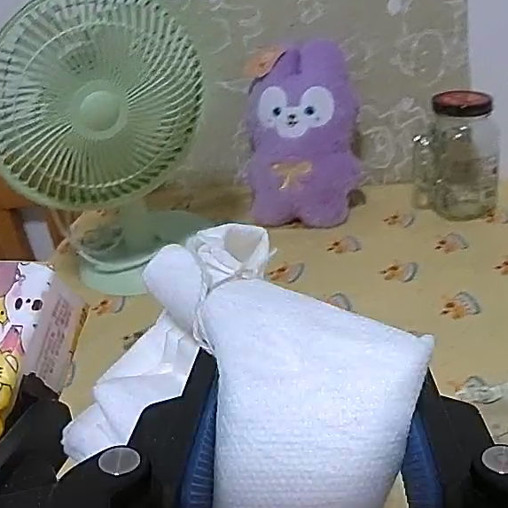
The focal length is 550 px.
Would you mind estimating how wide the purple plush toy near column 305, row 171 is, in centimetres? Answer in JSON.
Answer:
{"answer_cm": 12.0}
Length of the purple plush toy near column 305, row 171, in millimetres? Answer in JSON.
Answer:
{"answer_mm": 222}
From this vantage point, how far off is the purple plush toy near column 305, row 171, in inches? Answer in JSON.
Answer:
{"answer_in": 24.4}
